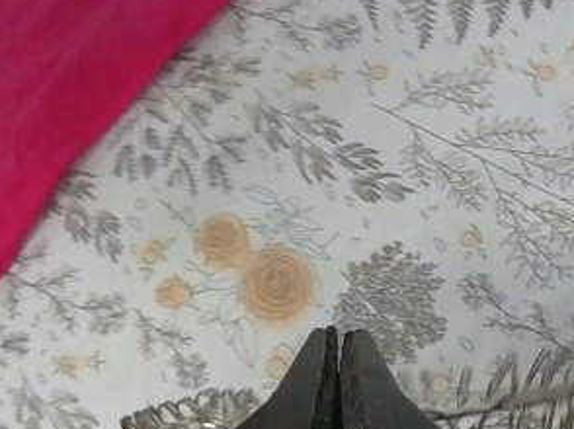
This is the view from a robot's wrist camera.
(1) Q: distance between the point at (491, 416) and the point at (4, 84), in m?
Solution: 0.335 metres
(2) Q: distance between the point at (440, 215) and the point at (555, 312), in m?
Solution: 0.074 metres
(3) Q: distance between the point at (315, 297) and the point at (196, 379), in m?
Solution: 0.074 metres
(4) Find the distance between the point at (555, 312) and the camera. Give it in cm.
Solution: 34.7 centimetres
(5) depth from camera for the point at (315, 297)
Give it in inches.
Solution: 15.2 inches
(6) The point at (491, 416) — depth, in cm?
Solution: 34.2 centimetres
